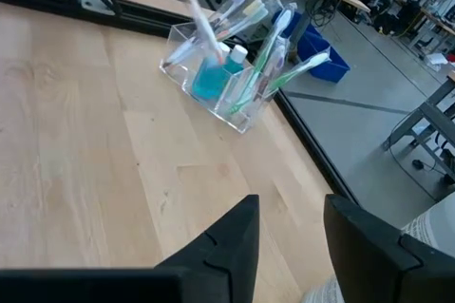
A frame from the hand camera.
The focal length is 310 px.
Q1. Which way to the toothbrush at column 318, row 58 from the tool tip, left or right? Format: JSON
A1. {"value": "right"}

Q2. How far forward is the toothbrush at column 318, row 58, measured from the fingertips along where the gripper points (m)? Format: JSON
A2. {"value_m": 0.402}

